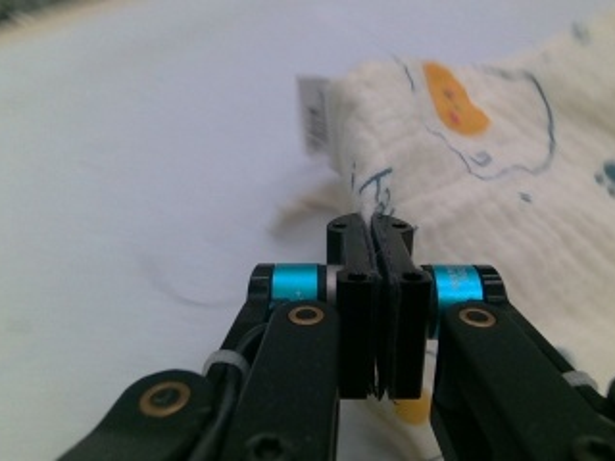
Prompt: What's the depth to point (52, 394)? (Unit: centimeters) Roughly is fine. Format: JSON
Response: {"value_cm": 12}

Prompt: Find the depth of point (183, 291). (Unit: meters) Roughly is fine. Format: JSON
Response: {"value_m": 0.14}

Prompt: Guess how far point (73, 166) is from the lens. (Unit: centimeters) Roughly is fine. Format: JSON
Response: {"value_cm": 18}

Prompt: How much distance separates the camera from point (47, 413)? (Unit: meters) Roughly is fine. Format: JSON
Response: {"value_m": 0.12}

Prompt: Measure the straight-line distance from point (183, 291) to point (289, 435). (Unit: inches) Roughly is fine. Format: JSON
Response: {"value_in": 4}

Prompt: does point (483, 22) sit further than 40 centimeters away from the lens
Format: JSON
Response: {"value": false}

